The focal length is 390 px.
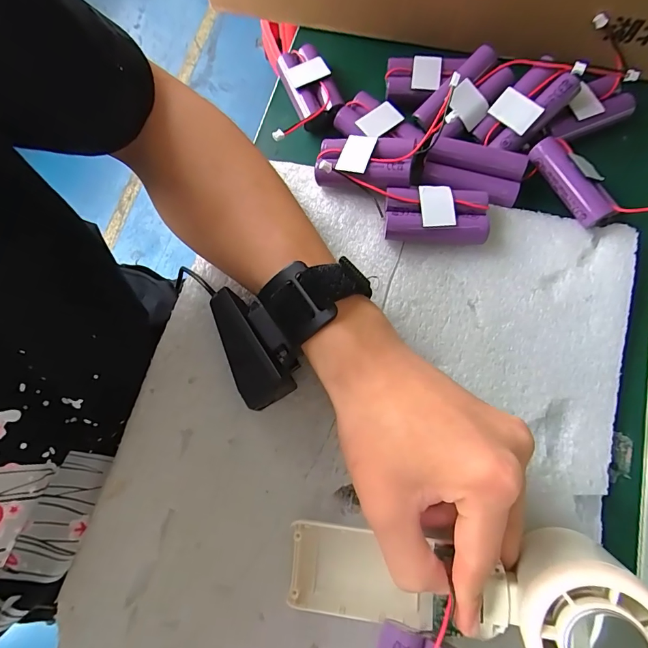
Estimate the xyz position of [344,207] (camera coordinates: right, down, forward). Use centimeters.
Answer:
(1.4, -8.2, 27.4)

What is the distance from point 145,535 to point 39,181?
0.204m

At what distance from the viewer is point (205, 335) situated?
255 mm

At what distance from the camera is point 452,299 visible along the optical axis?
0.253 meters

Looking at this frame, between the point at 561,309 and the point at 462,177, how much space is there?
111 mm

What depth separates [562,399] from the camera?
23.1 cm

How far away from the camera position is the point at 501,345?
243 millimetres

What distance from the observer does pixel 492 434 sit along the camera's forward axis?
0.526ft

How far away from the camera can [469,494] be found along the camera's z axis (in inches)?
5.96

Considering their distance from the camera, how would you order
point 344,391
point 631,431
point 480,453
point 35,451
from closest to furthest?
point 480,453 < point 344,391 < point 35,451 < point 631,431

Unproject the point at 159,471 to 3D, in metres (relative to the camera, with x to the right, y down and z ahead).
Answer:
(-0.098, 0.088, 0.233)

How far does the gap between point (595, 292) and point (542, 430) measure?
0.093 m

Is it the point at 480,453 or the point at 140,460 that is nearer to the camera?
the point at 480,453

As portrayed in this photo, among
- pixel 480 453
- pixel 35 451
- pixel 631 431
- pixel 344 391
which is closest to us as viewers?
pixel 480 453

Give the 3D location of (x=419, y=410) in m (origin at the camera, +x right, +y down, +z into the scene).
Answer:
(0.041, 0.037, 0.168)

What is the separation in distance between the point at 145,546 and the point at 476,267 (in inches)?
10.33

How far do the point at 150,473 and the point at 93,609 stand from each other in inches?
2.86

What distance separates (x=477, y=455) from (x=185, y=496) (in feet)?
0.551

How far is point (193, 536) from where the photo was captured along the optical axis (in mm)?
223

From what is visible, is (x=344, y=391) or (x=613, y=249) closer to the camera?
(x=344, y=391)

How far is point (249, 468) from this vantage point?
233mm

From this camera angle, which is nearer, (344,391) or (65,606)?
(344,391)

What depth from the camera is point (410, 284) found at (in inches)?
10.11
